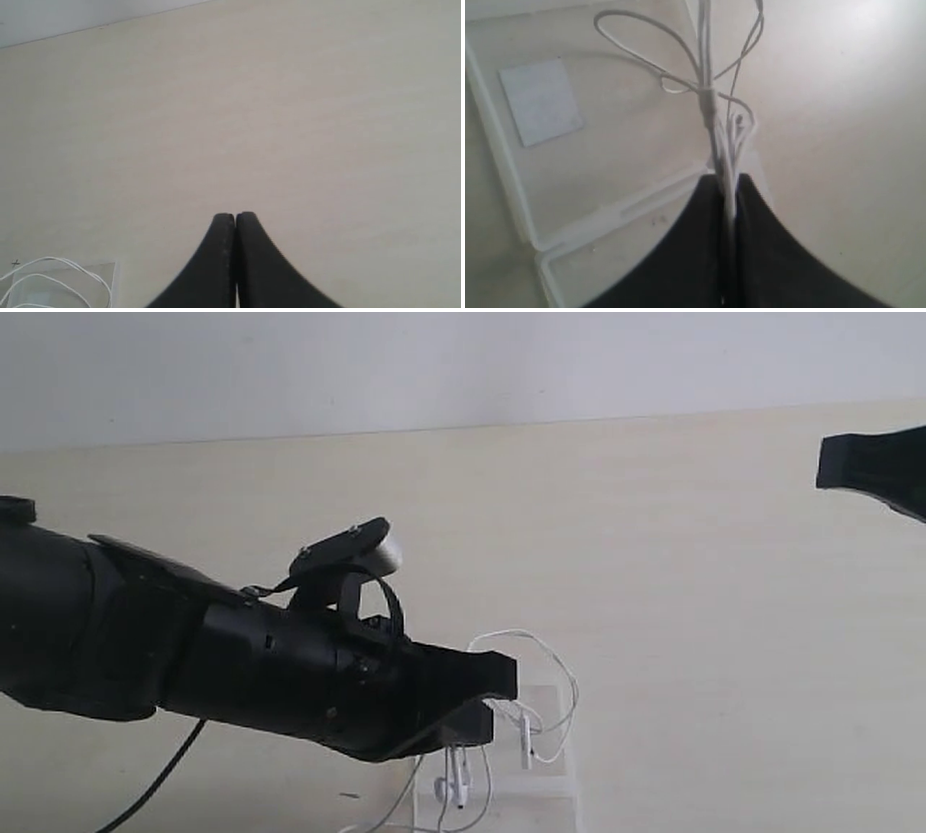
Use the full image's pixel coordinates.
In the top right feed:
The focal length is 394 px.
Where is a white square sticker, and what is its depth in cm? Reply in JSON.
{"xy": [541, 100], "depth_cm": 16.3}
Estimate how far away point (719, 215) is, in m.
0.093
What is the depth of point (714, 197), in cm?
9.9
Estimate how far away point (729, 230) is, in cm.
10.3
